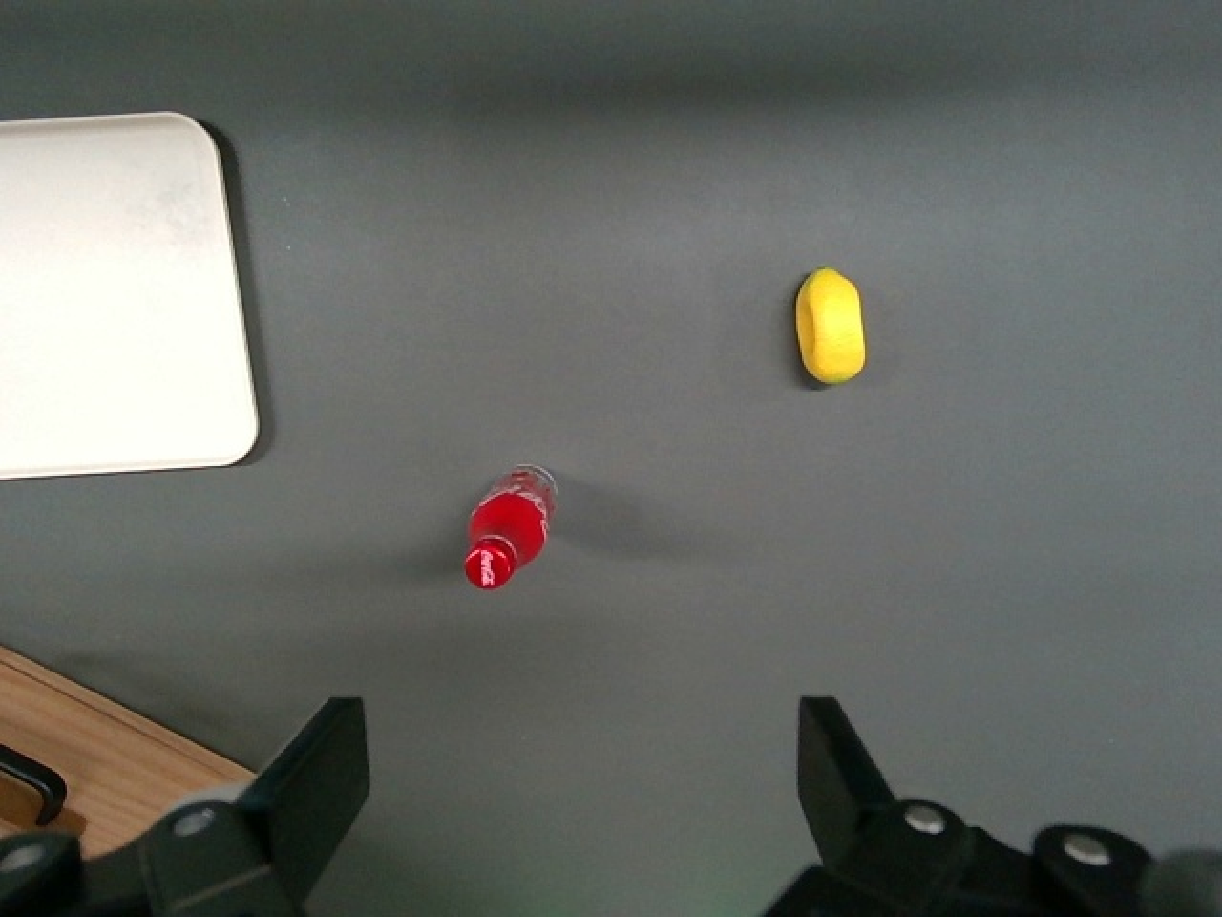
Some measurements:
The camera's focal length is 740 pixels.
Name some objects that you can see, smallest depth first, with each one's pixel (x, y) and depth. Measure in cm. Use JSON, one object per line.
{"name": "red soda bottle", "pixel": [508, 526], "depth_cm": 46.2}
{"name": "yellow object", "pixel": [831, 335], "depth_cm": 54.0}
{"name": "white tray", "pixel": [123, 342], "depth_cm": 58.3}

